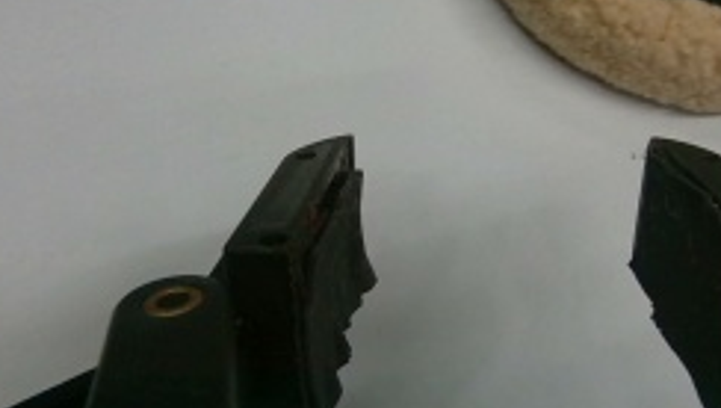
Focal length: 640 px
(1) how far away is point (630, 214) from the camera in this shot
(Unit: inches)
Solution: About 6.4 inches.
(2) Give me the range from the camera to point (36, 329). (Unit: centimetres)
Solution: About 14.2 centimetres.
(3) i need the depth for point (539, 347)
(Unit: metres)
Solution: About 0.143 metres.
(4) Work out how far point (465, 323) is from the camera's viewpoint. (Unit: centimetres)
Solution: About 14.6 centimetres.
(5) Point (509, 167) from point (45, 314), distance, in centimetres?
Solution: About 11.3 centimetres.
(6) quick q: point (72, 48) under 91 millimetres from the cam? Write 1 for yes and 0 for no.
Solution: 0
